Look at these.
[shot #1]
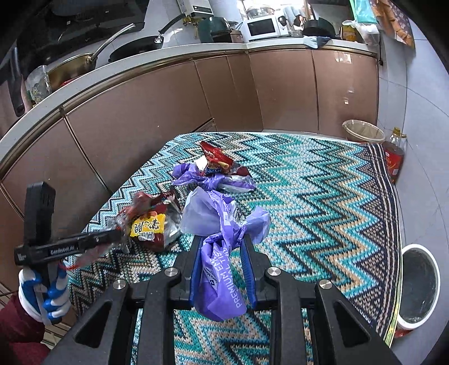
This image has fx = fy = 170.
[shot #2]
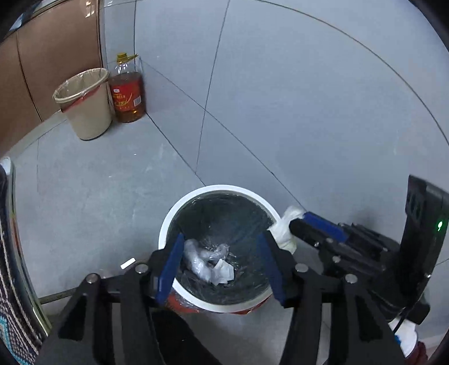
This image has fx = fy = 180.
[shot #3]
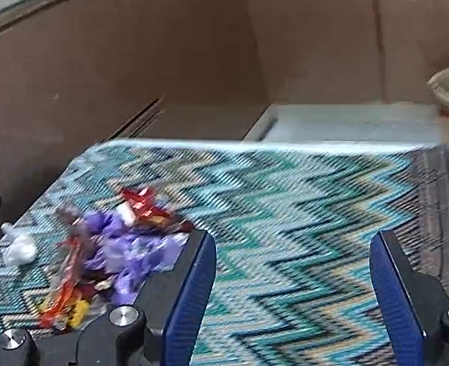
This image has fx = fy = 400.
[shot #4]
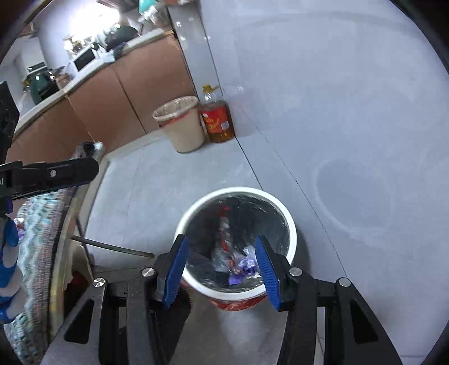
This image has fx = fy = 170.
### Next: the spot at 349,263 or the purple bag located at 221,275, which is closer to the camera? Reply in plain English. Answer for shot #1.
The nearer one is the purple bag located at 221,275.

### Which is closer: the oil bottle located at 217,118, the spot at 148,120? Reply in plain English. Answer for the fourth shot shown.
It's the oil bottle located at 217,118.

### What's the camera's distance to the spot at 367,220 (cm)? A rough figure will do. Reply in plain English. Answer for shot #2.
Depth: 22 centimeters.

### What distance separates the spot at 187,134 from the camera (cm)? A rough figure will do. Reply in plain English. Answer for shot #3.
108 centimeters from the camera.

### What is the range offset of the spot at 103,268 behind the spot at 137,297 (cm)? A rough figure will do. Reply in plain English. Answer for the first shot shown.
The gap is 16 centimeters.

